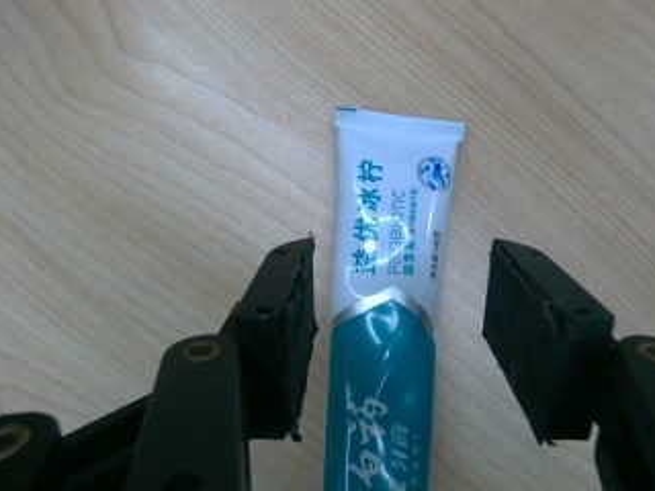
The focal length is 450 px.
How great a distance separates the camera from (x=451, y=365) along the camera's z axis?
0.153 meters

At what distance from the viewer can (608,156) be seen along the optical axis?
6.27 inches

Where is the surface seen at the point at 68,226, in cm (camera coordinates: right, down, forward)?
(-9.2, -0.7, 16.6)

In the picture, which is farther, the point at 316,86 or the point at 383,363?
the point at 316,86

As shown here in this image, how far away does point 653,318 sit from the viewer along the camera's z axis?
0.151 metres

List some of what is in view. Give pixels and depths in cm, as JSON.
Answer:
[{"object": "tube", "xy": [391, 307], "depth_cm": 14.0}]

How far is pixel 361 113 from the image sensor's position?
0.514 feet

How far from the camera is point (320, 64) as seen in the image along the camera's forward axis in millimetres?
169

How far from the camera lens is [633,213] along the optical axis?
15.6 centimetres

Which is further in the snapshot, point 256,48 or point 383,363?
point 256,48

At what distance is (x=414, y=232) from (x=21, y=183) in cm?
14.2

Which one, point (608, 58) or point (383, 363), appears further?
point (608, 58)

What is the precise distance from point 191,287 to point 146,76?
0.081m

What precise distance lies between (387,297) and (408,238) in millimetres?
20

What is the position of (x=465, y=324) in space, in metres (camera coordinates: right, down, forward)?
(0.049, 0.028, 0.154)

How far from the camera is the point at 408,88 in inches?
6.54

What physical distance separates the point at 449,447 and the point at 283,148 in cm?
12.1

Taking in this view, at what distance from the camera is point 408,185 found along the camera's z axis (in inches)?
5.78
